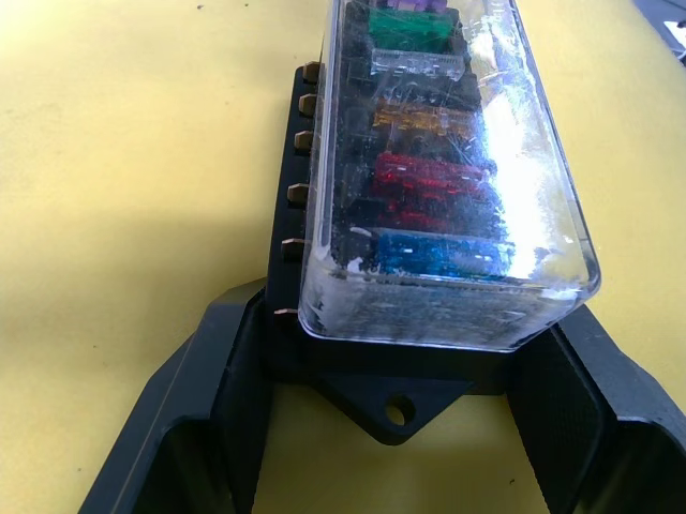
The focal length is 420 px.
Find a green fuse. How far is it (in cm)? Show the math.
Position in the image: (408, 31)
Edge pixels: (369, 27), (451, 34)
Span in the image = √((451 − 369)² + (34 − 27)²) = 82 px
Actual span ≈ 1.8 cm
Distance = focal length × actual span ÷ span in the image = 420 × 1.8 ÷ 82 = 9.2 cm
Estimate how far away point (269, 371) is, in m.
0.077
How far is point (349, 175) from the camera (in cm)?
6.7
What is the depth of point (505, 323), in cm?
6.8
